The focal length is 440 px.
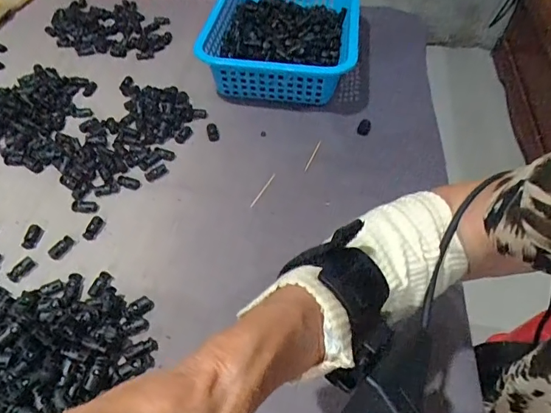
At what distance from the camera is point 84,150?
559mm

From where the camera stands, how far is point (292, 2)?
2.442 feet

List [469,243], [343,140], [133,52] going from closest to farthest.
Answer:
[469,243] < [343,140] < [133,52]

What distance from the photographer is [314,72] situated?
1.888 feet

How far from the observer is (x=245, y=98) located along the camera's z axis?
0.64 meters

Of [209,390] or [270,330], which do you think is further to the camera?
[270,330]

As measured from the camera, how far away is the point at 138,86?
2.142ft

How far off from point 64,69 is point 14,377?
512 mm

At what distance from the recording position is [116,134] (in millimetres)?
589

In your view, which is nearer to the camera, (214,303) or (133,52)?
(214,303)

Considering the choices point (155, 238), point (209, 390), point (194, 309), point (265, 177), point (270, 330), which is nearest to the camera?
point (209, 390)

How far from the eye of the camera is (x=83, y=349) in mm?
382

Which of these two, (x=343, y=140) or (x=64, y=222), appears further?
(x=343, y=140)

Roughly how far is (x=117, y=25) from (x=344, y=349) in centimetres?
76.7

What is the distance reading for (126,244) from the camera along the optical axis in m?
0.48

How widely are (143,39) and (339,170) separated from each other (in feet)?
1.39

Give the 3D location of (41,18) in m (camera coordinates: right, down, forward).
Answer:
(-0.436, -0.350, 0.802)

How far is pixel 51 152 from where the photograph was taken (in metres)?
0.55

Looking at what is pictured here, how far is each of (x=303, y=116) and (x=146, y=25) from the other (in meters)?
0.36

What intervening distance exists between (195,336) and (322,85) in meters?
0.37

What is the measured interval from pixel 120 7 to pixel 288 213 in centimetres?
57.2

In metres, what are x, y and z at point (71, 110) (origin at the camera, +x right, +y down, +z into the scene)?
(-0.292, -0.138, 0.621)

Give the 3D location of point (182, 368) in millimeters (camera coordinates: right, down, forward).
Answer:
(-35, 61, 166)
